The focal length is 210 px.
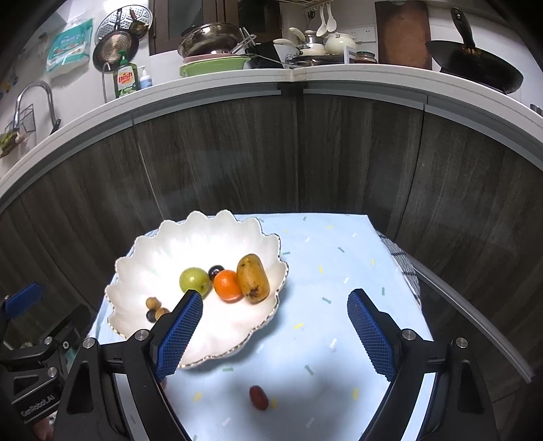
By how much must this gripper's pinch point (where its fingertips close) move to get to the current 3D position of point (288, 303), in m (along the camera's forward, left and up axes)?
(0.171, -0.020, -0.068)

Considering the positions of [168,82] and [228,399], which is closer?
[228,399]

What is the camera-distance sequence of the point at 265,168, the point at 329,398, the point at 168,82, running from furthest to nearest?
the point at 265,168
the point at 168,82
the point at 329,398

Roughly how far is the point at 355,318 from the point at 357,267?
10.35 inches

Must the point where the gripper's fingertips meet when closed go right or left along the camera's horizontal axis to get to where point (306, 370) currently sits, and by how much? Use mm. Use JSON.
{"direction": "right", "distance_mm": 39}

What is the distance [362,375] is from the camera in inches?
7.82

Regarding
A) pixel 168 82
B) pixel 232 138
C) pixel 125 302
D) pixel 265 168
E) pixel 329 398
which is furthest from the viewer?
pixel 265 168

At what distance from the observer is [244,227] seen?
1.185 feet

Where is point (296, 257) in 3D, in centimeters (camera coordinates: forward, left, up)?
(37.2, -3.9, -4.4)

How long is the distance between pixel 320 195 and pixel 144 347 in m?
0.615

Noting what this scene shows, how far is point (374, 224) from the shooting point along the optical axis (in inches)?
18.57

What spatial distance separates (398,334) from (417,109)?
1.253 ft

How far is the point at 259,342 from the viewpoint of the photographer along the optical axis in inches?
10.01

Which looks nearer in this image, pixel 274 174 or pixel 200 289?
pixel 200 289

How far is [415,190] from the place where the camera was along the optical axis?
1.111 ft

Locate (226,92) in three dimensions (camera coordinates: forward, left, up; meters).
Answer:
(0.423, 0.120, 0.349)

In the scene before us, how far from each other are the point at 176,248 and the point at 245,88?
1.380ft

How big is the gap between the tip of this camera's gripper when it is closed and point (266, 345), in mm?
164

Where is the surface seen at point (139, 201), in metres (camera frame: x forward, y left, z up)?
(0.449, 0.342, 0.081)

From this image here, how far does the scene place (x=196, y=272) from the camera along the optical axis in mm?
289

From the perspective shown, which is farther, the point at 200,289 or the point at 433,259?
the point at 433,259

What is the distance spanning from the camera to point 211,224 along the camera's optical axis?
38.0 centimetres

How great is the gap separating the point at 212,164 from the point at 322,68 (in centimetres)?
37.1

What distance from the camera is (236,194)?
600mm

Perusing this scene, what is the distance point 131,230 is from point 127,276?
0.241m

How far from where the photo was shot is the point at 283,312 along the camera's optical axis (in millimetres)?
289

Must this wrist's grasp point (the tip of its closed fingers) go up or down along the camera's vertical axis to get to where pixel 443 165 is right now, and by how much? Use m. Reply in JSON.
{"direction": "up", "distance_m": 0.155}
